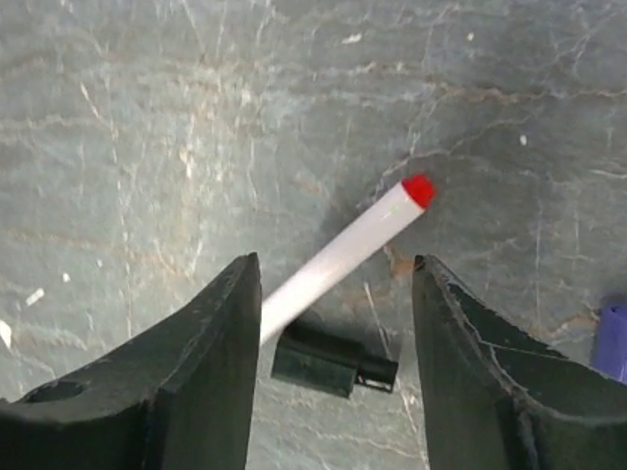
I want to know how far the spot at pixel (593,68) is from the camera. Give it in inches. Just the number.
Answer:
6.0
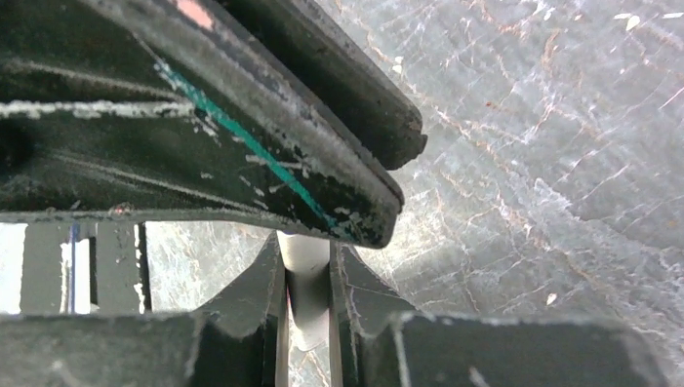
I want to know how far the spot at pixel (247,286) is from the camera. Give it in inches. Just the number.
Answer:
3.6
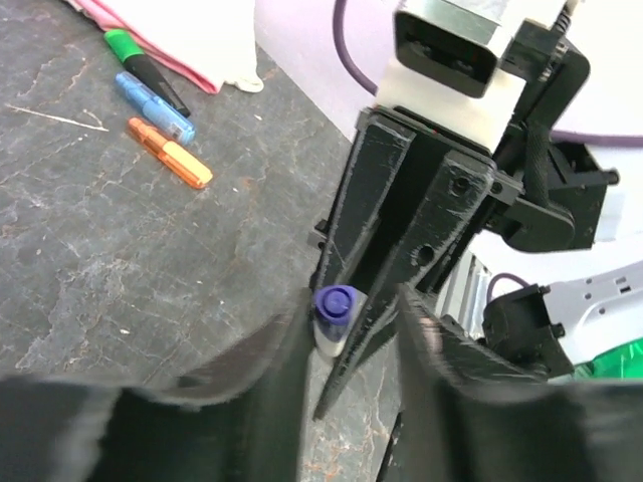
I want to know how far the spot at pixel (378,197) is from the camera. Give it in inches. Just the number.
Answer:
7.3
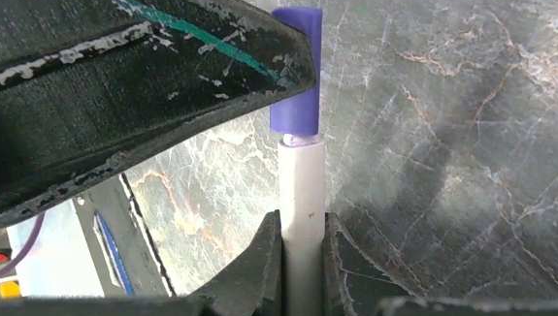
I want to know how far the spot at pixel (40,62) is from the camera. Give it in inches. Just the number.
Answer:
3.1
